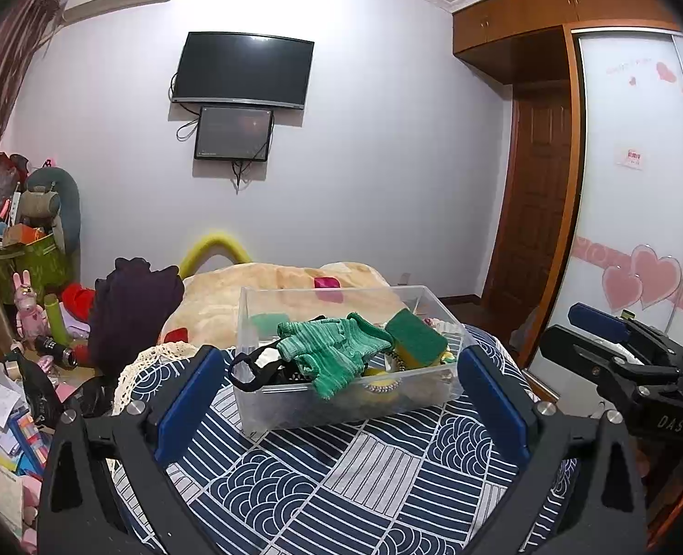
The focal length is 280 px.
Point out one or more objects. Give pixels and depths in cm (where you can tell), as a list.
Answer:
- beige blanket (258, 283)
- clear plastic box (295, 405)
- black strap (245, 371): 22.0 cm
- wooden door (534, 191): 173.4 cm
- wardrobe (635, 201)
- green-and-yellow sponge (415, 339): 27.0 cm

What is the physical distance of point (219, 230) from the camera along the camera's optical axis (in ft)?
4.850

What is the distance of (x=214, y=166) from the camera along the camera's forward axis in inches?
52.67

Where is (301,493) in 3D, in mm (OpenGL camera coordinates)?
(-35, -189, -192)

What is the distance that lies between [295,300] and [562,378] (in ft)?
4.792

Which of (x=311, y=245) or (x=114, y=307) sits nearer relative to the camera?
(x=114, y=307)

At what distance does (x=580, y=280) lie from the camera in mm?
997

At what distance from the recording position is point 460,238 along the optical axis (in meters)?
2.154

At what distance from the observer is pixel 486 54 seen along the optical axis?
1376mm

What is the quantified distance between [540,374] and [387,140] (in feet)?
5.462

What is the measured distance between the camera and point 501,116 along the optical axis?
1.890m

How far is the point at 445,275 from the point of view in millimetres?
2229

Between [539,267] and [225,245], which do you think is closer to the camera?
[225,245]

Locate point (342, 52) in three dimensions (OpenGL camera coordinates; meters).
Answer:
(0.006, 1.361, -1.318)

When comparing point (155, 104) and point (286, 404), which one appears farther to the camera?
point (155, 104)

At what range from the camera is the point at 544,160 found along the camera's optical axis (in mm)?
1604

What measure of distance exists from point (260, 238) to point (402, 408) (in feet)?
4.789

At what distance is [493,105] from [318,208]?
1.785m
